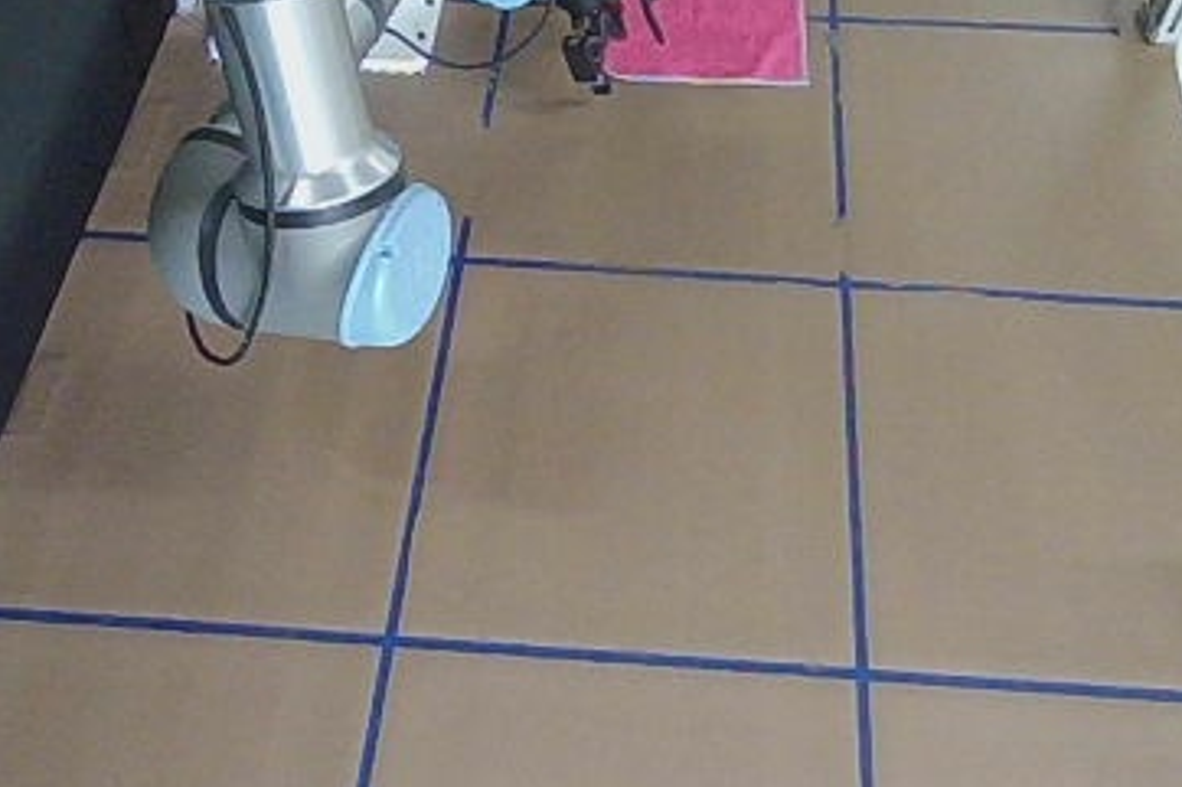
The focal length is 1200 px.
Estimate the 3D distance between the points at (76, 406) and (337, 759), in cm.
43.8
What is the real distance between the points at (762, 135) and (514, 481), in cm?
50.2
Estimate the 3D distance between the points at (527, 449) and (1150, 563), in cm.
56.8
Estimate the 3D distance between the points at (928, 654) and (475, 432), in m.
0.45
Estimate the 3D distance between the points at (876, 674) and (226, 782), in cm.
53.6
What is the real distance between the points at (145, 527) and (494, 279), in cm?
40.7
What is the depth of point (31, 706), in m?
0.99
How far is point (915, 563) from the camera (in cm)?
106.0
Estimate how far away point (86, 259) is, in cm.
124.5
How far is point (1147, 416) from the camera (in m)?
1.15
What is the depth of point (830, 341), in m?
1.19
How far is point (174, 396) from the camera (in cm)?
115.7
